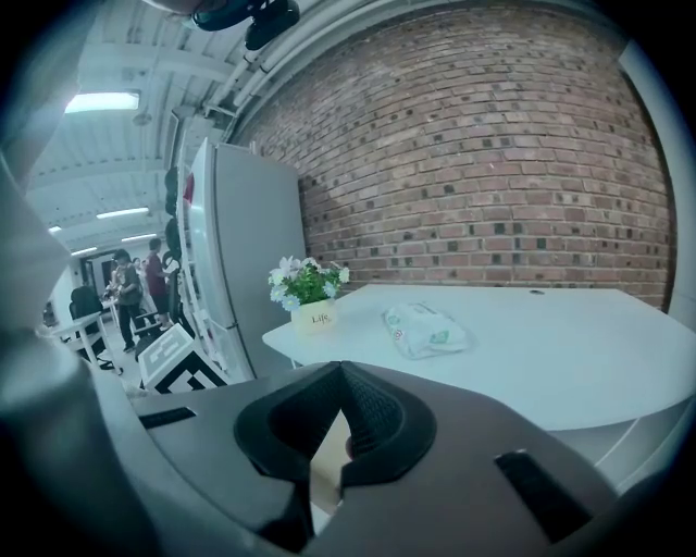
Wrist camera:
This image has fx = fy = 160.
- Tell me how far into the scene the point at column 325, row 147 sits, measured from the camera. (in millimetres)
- 791 mm.
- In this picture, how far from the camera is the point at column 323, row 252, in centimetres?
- 96.8 cm.
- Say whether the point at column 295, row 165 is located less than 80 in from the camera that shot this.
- Yes.
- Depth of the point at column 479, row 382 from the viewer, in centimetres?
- 16.7 cm.
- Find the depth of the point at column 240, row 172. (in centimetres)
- 59.3 cm.
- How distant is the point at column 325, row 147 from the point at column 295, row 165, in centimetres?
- 26.5 cm.
